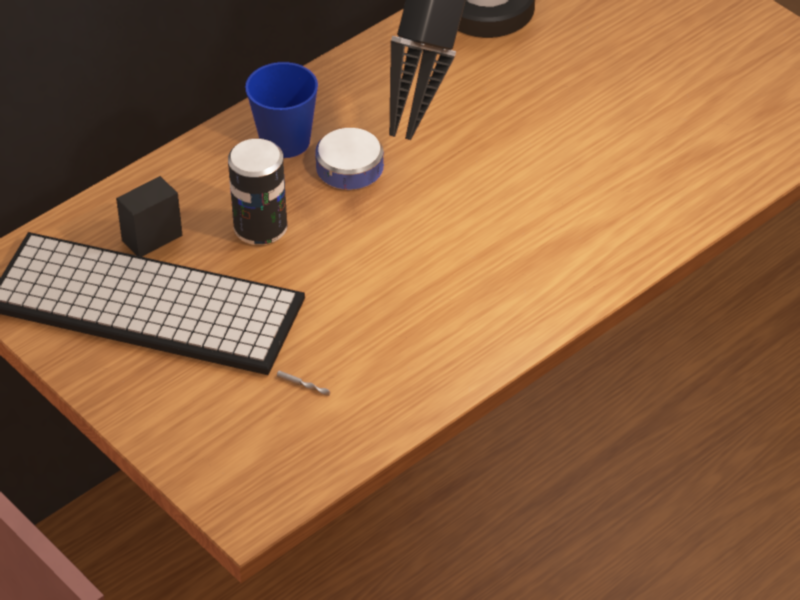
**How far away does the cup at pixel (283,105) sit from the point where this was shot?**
3.02 m

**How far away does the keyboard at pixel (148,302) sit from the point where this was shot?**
2.80 m

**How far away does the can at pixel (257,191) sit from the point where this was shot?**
2.82 m

